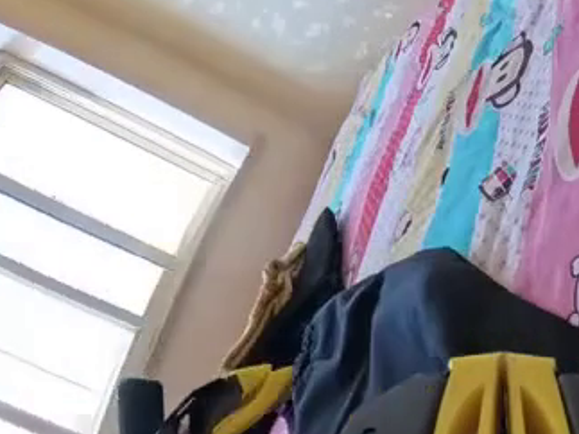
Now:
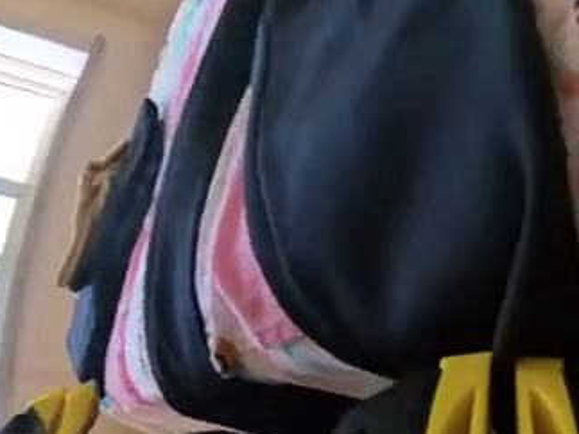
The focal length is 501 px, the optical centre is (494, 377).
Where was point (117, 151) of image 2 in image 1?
[297, 252]
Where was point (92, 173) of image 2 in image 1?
[275, 270]
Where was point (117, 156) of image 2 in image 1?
[297, 258]
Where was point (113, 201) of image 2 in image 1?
[296, 301]
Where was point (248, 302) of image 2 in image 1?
out of view
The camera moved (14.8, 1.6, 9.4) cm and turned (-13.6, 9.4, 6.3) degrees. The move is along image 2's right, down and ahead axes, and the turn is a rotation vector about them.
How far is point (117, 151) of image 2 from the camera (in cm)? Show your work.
Same point in image 1: (297, 252)
Lens distortion: too large to triangulate
Depth ~ 85.6 cm
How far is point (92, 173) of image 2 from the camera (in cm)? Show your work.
Same point in image 1: (275, 270)
Lens distortion: too large to triangulate
Depth ~ 78.7 cm
